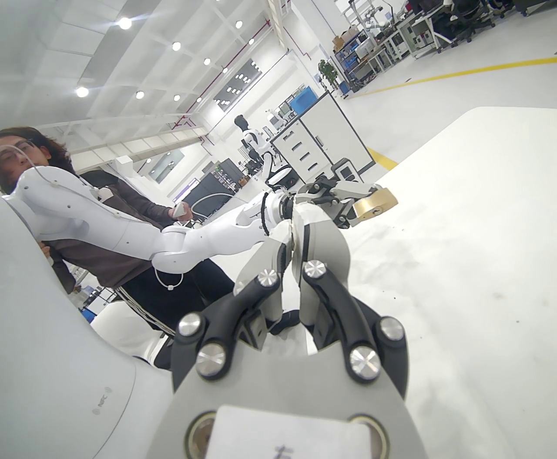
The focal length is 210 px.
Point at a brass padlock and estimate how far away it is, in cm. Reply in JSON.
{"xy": [372, 206], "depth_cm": 23.0}
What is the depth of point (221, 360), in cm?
5.6
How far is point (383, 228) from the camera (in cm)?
42.9
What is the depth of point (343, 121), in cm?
192.5
